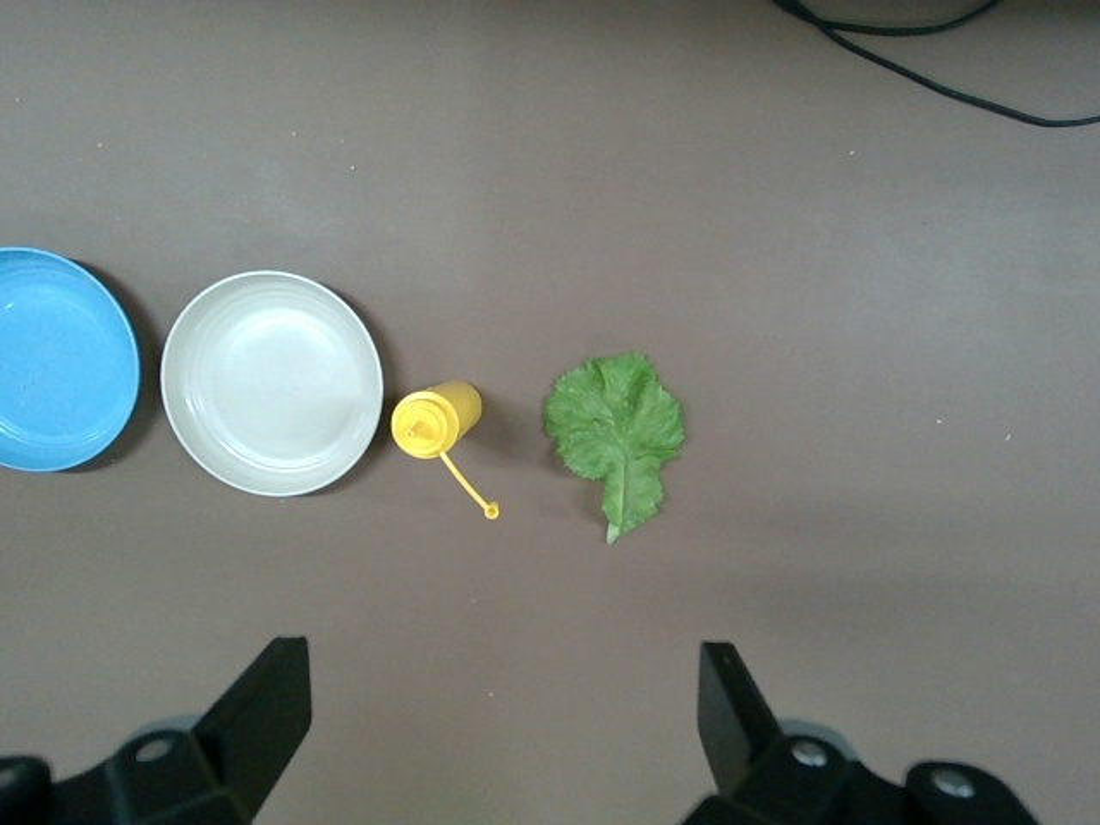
- If the lettuce leaf were knocked directly away from the yellow squeeze bottle @ (432, 420), would it slide toward the right or left edge of the picture?
= right
- To keep the lettuce leaf from colliding with the yellow squeeze bottle @ (432, 420), which sideways direction in the image should it not be moved, left or right?
= left
